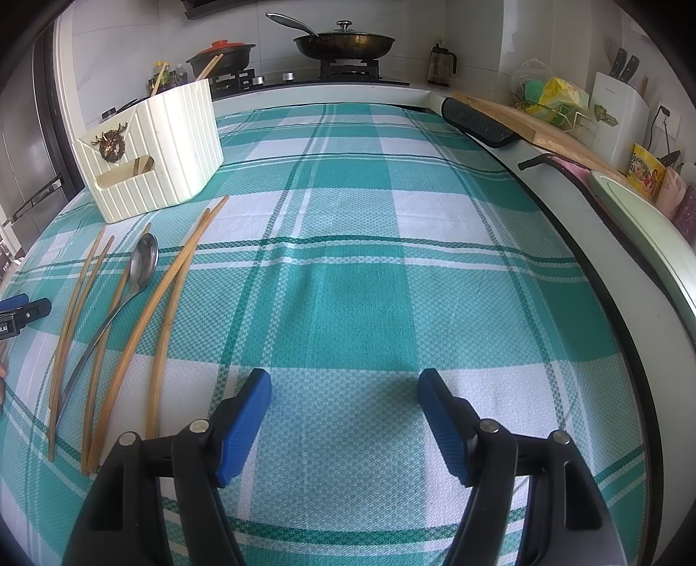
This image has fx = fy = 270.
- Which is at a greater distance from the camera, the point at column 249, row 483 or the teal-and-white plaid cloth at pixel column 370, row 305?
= teal-and-white plaid cloth at pixel column 370, row 305
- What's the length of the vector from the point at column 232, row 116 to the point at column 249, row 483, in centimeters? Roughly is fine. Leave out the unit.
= 70
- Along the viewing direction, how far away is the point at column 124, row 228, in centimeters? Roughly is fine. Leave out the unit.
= 22
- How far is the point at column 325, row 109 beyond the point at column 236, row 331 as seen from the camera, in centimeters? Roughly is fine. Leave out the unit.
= 33
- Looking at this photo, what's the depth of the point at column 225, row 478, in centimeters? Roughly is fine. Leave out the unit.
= 6
